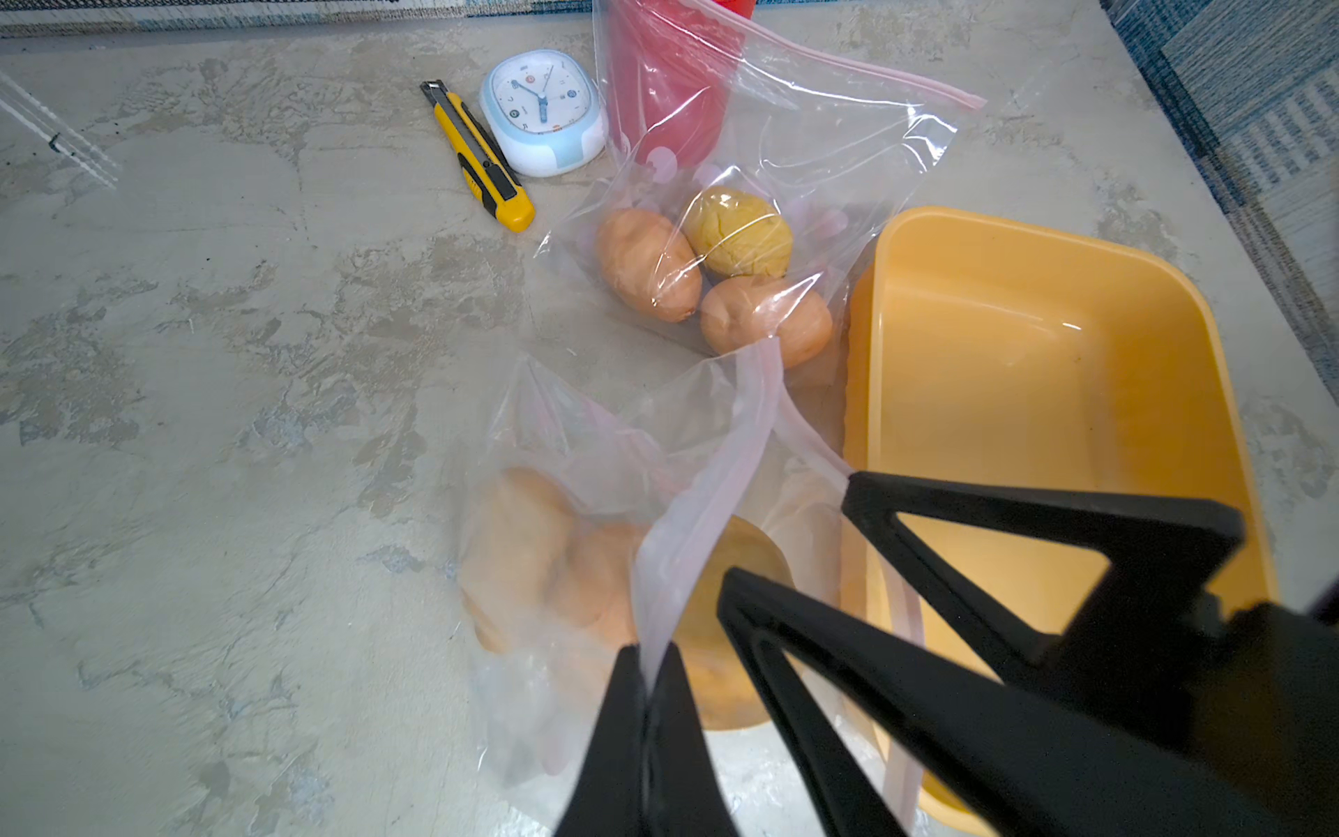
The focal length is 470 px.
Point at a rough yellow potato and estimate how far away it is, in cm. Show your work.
Location: (738, 231)
Endpoints: (684, 218), (791, 254)
Size in the image = √((791 - 684)² + (254 - 218)²) = 113 px
True size ≈ 8.1 cm
Distance from the camera = focal length · true size / size in the image = 470 · 8.1 / 113 = 33.7 cm
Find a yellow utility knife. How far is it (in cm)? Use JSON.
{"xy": [478, 148], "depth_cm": 39.2}
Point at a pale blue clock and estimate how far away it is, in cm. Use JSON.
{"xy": [544, 112], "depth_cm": 39.1}
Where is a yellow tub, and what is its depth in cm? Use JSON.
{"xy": [1015, 231], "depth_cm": 33.6}
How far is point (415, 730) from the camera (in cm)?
28.3
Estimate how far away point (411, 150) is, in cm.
40.3
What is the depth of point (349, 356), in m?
0.34
